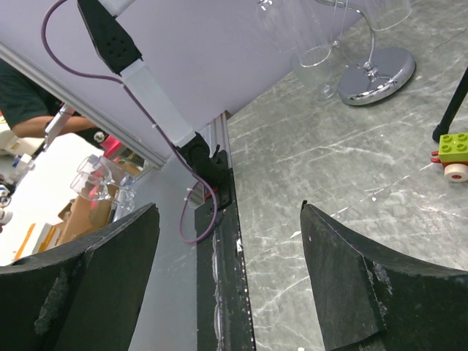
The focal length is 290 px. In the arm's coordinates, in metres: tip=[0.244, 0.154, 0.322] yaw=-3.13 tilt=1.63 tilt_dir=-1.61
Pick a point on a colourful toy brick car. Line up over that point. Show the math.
Colourful toy brick car: at (452, 153)
Where the gripper would land: (397, 343)
Offset right in the image ~ 0.149 m
Offset up in the image ~ 0.182 m
Image right, in the arm's axes = (cos(yaw), sin(yaw)) = (cos(-3.13), sin(-3.13)) = (-1.000, -0.012)
Image up, in the arm's axes = (-sin(yaw), cos(yaw)) = (0.012, -1.000)
Move = offset right * image right + offset up * image up = 0.149 * (-1.000, -0.012) + 0.182 * (0.012, -1.000) = (-0.147, -0.184) m
Target = tip + move = (0.244, 0.154) + (-0.147, -0.184) = (0.097, -0.030) m
Distance to move = sqrt((-0.147)**2 + (-0.184)**2) = 0.236 m
Lined up already (within 0.02 m)? 0.236 >= 0.02, so no
